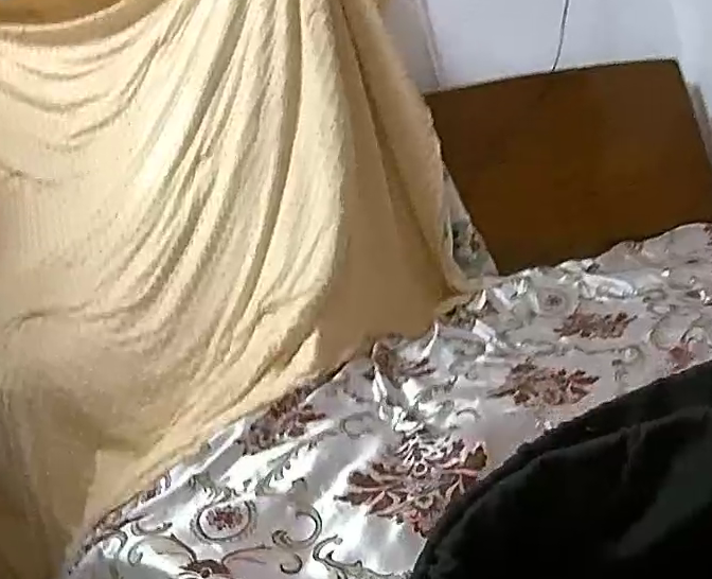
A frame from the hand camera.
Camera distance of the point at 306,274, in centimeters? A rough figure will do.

Close to 115 cm.

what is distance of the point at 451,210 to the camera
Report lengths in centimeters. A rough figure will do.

Approximately 152 cm.

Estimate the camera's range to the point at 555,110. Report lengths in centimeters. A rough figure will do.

About 156 cm from the camera.

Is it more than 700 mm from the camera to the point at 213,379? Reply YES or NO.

YES

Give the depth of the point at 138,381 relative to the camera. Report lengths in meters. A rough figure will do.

Maybe 1.03 m.

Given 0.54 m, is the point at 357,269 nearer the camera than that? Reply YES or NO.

NO

